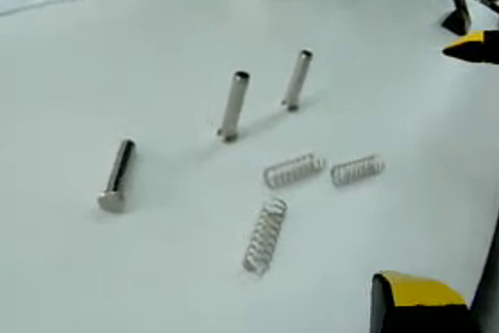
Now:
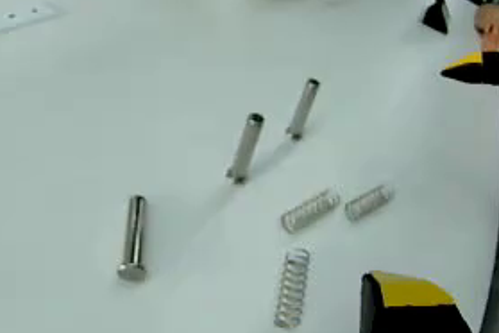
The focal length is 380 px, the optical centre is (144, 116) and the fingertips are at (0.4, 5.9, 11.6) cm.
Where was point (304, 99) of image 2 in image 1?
[298, 70]
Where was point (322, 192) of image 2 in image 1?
[308, 154]
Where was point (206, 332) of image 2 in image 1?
[175, 265]
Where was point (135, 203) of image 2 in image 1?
[124, 146]
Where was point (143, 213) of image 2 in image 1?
[131, 155]
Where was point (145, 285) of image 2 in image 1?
[122, 217]
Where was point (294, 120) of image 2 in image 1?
[289, 91]
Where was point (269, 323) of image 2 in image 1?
[238, 266]
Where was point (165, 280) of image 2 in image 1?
[143, 215]
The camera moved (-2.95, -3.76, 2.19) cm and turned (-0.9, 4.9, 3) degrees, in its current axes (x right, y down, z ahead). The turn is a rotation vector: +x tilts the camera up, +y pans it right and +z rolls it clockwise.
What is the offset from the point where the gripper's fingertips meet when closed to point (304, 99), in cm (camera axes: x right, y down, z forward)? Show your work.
Same point in image 1: (298, 70)
Lens distortion: significant, but it mostly cancels in the depth
With the camera's turn undone = (298, 70) rotated by (0.9, -4.9, -3) degrees = (259, 58)
Shift in x = 259 - 304 = -45 px
Pixels from centre = 259 - 144 = 115 px
Depth = (focal length × move right - pixels from centre × move ahead) / shift = (380 × (-2.95) - 115 × 2.19) / (-45) = (-1121 - 251.85) / (-45) = -1372.85 / (-45) = 30.5 cm
Right of the camera ≈ 13.7 cm
Down from the camera ≈ -1.5 cm
Offset = (right, down, depth) - fingertips = (13.7, -1.5, 30.5) - (0.4, 5.9, 11.6) = (13.3, -7.4, 18.9) cm
Would the fingertips close on that exact spot? no
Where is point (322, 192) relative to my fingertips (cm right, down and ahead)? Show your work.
Same point in image 1: (308, 154)
Lens distortion: too large to triangulate
Depth by eye ≈ 25.8 cm
Right of the camera ≈ 13.3 cm
Down from the camera ≈ 5.7 cm
Offset = (right, down, depth) - fingertips = (13.3, 5.7, 25.8) - (0.4, 5.9, 11.6) = (12.9, -0.2, 14.2) cm
Would the fingertips close on that exact spot? no
